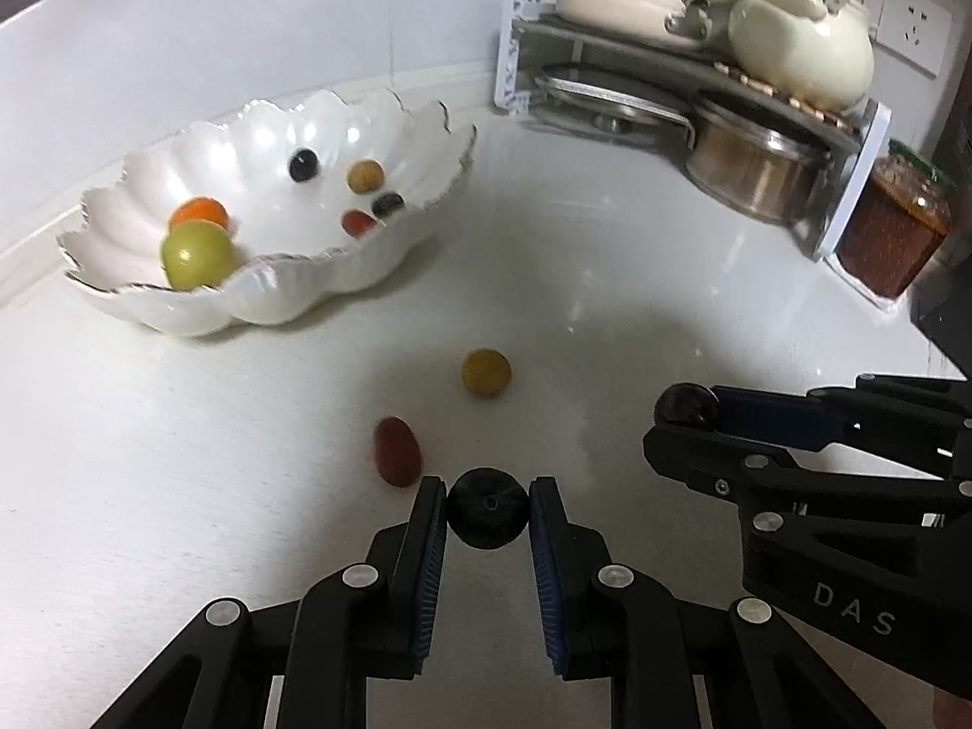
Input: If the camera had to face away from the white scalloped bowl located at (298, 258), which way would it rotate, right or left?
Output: right
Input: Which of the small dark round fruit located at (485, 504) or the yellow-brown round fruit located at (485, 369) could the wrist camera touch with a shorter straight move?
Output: the small dark round fruit
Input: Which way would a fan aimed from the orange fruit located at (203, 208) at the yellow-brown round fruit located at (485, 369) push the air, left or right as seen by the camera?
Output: right
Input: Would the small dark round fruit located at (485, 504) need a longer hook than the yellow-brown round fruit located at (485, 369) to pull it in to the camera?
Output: no
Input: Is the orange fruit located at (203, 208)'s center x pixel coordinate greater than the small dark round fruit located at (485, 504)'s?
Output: no
